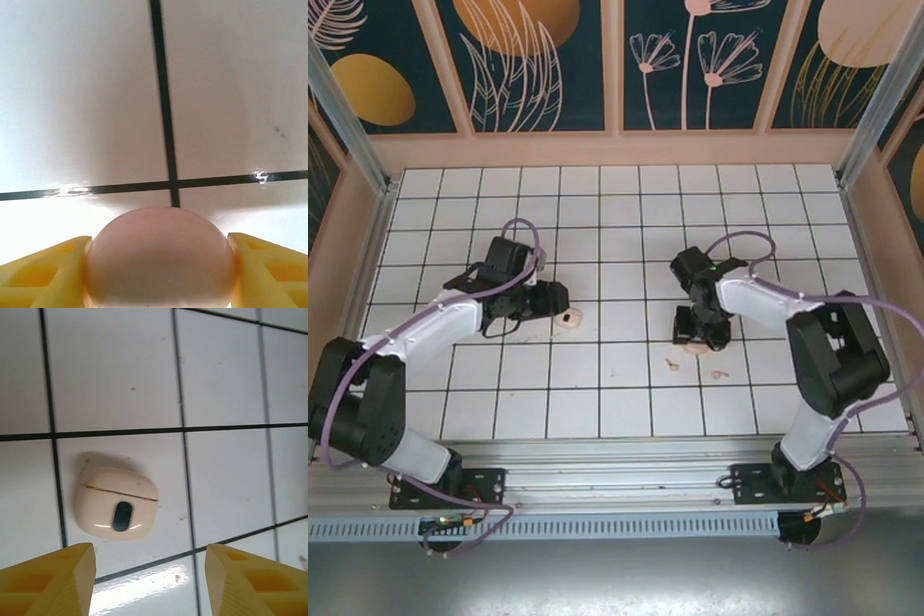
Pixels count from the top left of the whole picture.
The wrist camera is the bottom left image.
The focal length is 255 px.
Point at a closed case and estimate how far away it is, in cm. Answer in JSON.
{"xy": [117, 503], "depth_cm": 15.4}
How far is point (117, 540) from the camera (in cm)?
16.2
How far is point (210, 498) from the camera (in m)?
0.22
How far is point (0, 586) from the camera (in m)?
0.06
